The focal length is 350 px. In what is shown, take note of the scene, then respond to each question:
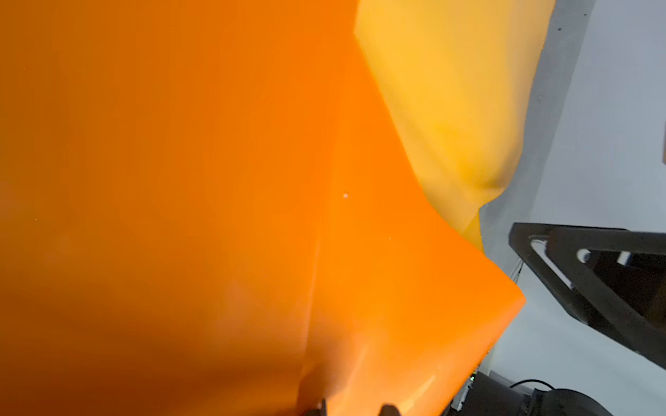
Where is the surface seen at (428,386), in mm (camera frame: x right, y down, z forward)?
(36, 63, 131)

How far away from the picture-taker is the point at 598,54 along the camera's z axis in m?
0.453

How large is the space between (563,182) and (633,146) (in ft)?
0.303

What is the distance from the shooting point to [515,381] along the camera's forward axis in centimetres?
67.1

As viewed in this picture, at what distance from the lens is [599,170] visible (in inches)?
19.76

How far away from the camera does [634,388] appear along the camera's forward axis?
1.811ft

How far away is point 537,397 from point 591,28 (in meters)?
0.416

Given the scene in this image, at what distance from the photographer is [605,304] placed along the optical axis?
173 mm

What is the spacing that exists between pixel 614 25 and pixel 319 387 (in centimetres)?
54.9

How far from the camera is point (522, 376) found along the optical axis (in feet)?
2.166

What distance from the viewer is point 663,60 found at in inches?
16.99

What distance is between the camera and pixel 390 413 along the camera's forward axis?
84 mm

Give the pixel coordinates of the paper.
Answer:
(107, 190)

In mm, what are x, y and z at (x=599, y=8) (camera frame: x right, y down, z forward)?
(322, -223, 429)

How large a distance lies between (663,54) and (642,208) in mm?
186
